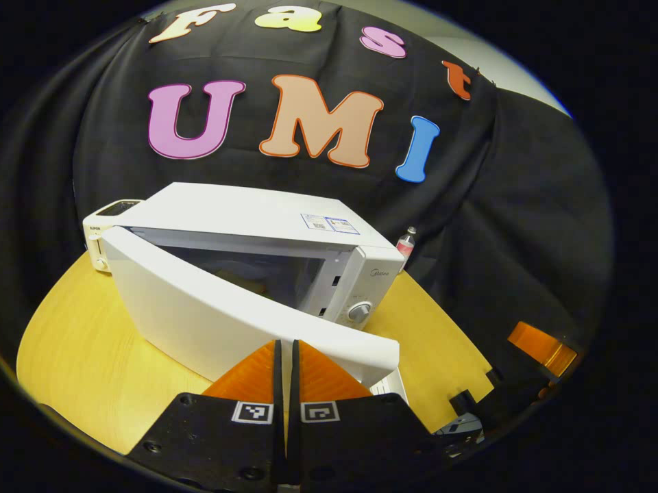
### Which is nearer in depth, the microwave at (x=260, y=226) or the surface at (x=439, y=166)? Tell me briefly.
The microwave at (x=260, y=226) is the nearer one.

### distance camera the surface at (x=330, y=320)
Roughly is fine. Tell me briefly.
Roughly 35 centimeters.

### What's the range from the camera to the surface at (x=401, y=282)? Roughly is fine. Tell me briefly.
Its depth is about 72 centimeters.

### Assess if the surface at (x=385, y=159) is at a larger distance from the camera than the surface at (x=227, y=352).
Yes

